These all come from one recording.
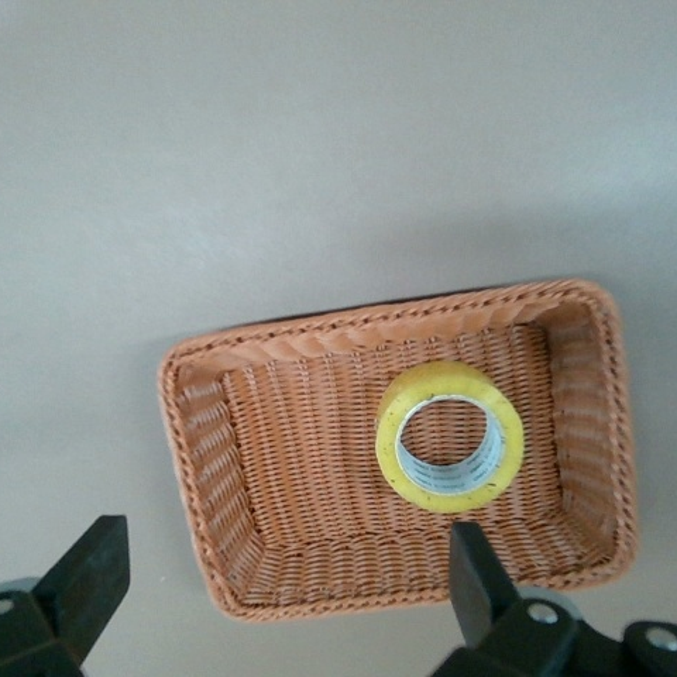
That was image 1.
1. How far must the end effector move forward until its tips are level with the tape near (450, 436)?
Along the gripper's pointing direction, the tape near (450, 436) lies ahead of the fingertips by 0.310 m.
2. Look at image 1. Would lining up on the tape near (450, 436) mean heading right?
Yes.
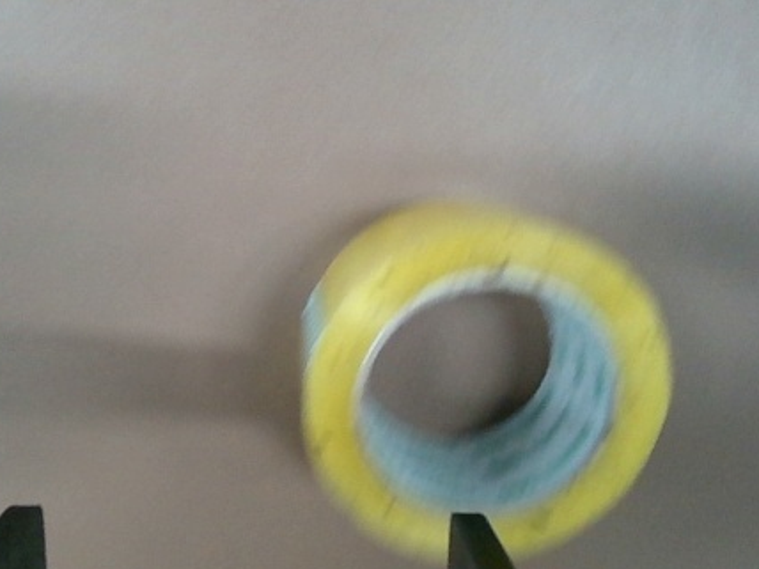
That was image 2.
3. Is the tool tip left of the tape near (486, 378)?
Yes.
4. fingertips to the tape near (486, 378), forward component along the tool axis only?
The forward distance from the fingertips along the gripper's axis to the tape near (486, 378) is 0.089 m.
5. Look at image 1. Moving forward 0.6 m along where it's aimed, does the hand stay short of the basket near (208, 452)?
No.
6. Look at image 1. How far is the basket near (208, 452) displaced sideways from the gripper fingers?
The side-to-side move that centers the gripper on the basket near (208, 452) is 0.087 m left.
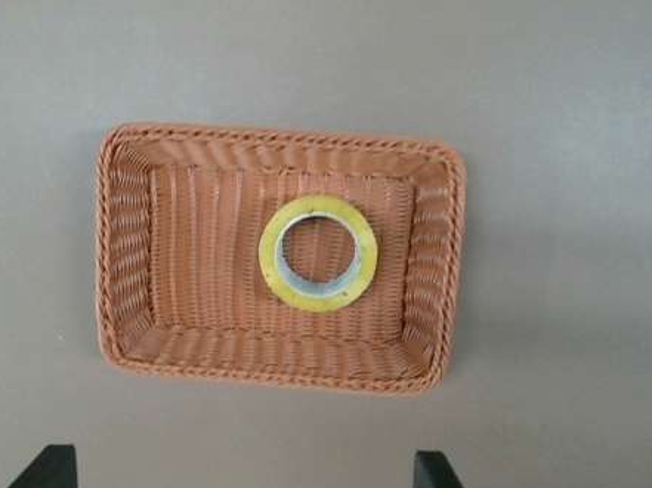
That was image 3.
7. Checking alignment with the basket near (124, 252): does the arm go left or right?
Relative to the end effector, the basket near (124, 252) falls on the left.
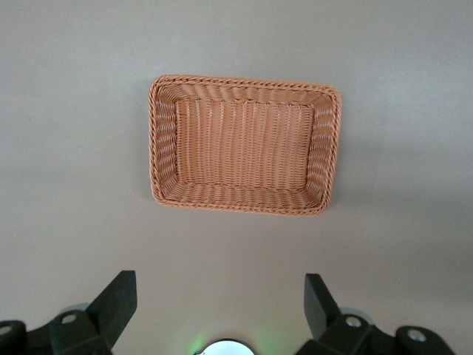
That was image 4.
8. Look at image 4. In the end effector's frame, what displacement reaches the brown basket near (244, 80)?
The three-part move needed to put the fingertips on the brown basket near (244, 80) is 0.019 m right, 0.206 m up and 0.354 m forward.
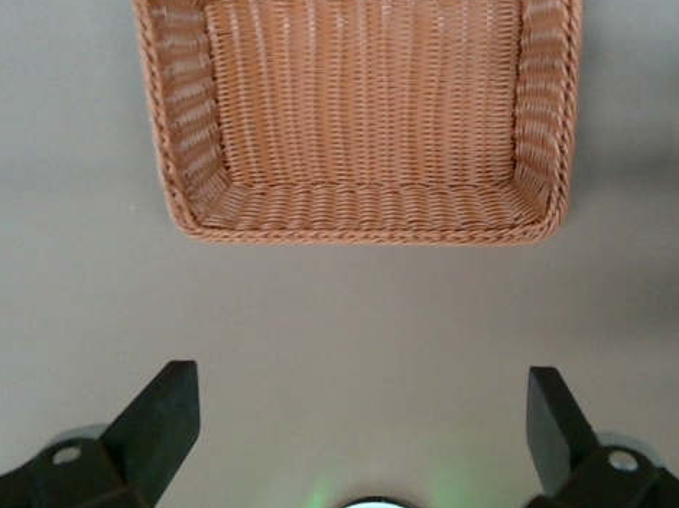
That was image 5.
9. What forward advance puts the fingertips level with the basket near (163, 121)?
In the pointing direction, the distance still to close between the jaws and the basket near (163, 121) is 0.308 m.
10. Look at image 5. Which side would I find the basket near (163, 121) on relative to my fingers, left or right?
The basket near (163, 121) lies to the gripper's left.
